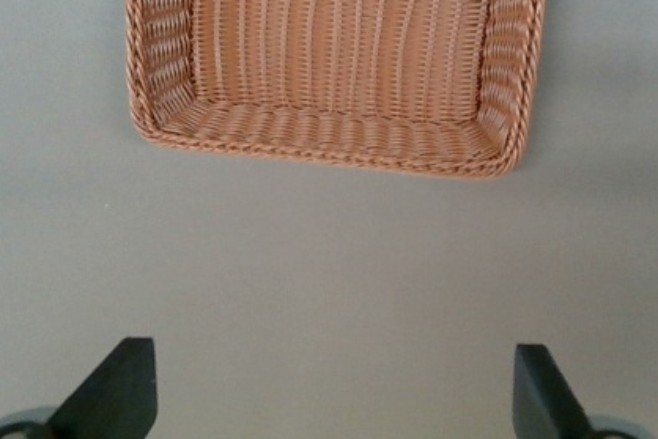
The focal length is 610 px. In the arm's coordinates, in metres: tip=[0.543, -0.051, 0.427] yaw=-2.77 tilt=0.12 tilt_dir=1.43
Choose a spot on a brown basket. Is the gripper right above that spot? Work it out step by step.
Brown basket: at (332, 13)
Spot straight below the gripper: (388, 131)
Error right in the image ~ -0.050 m
Error up in the image ~ 0.108 m
Image right, in the arm's axes = (cos(yaw), sin(yaw)) = (cos(-2.77), sin(-2.77)) = (-0.932, -0.363)
Image up, in the arm's axes = (-sin(yaw), cos(yaw)) = (0.363, -0.932)
Move = error right * image right + error up * image up = -0.050 * (-0.932, -0.363) + 0.108 * (0.363, -0.932) = (0.086, -0.083) m
Target = tip + move = (0.543, -0.051) + (0.086, -0.083) = (0.629, -0.134) m
Length of the move = sqrt(0.086**2 + (-0.083)**2) = 0.120 m
Lined up (within 0.02 m)? 0.120 >= 0.02, so no
